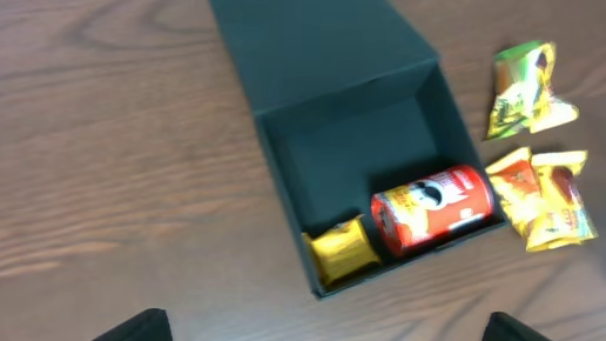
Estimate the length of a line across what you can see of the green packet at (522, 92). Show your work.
Actual size ≈ 10.5 cm
Edge pixels: (510, 49), (534, 132)
Apparent size = √((534 − 510)² + (132 − 49)²) = 86 px
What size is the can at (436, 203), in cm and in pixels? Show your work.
Actual size ≈ 11.8 cm
Edge pixels: (378, 229), (485, 182)
Apparent size = √((485 − 378)² + (229 − 182)²) = 117 px
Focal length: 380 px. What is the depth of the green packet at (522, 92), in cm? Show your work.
Distance from the camera = focal length × actual size / apparent size = 380 × 10.5 / 86 = 46.4 cm
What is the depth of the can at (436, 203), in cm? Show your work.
Distance from the camera = focal length × actual size / apparent size = 380 × 11.8 / 117 = 38.3 cm
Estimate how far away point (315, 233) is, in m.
0.423
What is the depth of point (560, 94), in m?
0.485
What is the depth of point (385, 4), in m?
0.459
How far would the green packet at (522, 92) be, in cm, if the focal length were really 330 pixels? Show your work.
Distance from the camera = focal length × actual size / apparent size = 330 × 10.5 / 86 = 40.3 cm
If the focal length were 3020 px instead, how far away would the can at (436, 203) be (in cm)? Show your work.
Distance from the camera = focal length × actual size / apparent size = 3020 × 11.8 / 117 = 304.6 cm
